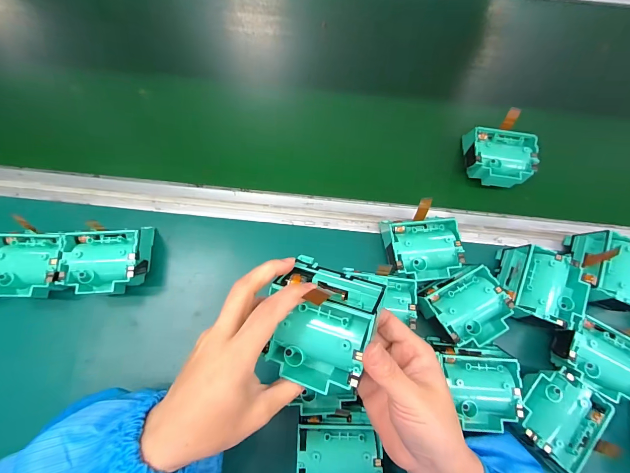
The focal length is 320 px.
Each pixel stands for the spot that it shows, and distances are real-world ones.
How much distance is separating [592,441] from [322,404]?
239 mm

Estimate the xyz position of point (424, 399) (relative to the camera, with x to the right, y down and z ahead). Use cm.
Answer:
(6.9, 10.3, 19.6)

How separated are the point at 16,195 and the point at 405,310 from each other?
0.473 meters

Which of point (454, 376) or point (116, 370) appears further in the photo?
point (116, 370)

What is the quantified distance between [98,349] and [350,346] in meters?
0.295

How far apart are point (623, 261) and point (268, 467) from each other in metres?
0.420

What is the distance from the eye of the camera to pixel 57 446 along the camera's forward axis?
204mm

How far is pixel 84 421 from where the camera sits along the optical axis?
21.0cm

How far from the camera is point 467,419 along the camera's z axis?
10.99 inches

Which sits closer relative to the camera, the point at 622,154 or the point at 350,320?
the point at 350,320

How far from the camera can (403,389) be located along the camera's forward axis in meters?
0.194

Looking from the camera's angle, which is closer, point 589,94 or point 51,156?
point 589,94

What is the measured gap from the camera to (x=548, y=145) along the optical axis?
0.763 meters

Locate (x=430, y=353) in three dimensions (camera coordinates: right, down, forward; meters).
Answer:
(0.083, 0.084, 0.222)

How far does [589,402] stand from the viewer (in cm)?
28.4

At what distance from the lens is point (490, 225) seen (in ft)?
1.249

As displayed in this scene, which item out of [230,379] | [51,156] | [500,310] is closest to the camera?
[230,379]

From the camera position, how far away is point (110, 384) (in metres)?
0.335

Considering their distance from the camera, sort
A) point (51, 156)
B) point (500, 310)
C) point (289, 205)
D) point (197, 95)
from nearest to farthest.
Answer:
point (500, 310) < point (289, 205) < point (197, 95) < point (51, 156)

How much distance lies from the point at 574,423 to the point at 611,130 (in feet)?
2.147

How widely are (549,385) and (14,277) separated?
533 mm

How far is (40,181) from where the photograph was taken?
399 mm

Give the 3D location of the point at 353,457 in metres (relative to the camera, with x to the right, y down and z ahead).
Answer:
(0.033, 0.191, 0.266)
